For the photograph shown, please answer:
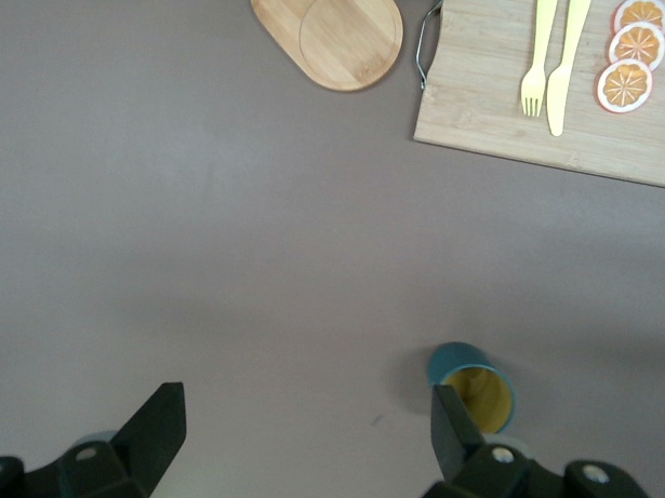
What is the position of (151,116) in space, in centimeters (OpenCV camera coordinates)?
(-24.1, -17.8, 55.9)

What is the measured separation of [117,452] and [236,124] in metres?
0.489

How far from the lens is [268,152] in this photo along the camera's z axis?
1.781 ft

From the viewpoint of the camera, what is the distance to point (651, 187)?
49.1cm

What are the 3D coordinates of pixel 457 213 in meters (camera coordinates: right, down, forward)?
(0.156, -0.044, 0.518)

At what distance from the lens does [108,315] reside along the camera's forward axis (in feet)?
1.897

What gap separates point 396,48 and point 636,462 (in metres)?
0.584

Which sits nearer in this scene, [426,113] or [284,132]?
[426,113]

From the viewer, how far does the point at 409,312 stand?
1.738 ft

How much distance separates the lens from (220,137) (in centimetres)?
55.0

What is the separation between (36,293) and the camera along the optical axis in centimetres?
59.0

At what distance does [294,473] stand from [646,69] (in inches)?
25.55

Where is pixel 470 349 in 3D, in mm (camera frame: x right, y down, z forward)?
(166, 120, 500)

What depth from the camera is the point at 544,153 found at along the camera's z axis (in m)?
0.488

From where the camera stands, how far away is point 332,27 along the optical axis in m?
0.518

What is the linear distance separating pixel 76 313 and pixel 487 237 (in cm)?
56.4

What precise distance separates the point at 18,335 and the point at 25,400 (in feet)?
0.309

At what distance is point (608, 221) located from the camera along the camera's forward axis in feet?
1.633

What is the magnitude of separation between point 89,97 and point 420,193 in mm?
465

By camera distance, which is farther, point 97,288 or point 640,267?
point 97,288
